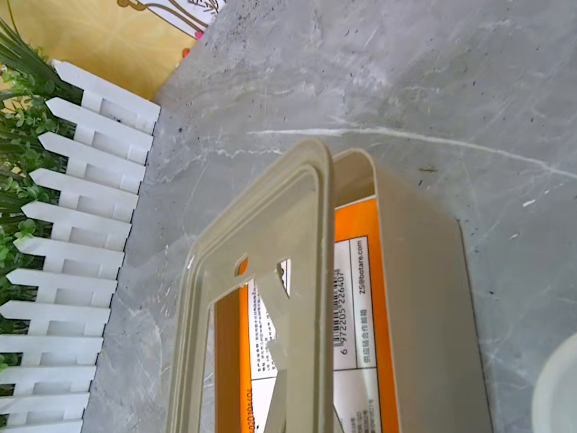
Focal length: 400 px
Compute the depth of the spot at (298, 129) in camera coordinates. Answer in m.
Looks like 0.348 metres.
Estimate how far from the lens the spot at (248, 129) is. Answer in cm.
Around 40.0 centimetres.
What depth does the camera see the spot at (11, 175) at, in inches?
Close to 19.7 inches.
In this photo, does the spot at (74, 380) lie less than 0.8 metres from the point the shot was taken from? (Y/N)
Y
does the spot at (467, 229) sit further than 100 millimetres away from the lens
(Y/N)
Y
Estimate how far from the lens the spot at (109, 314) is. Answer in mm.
Close to 536 millimetres.
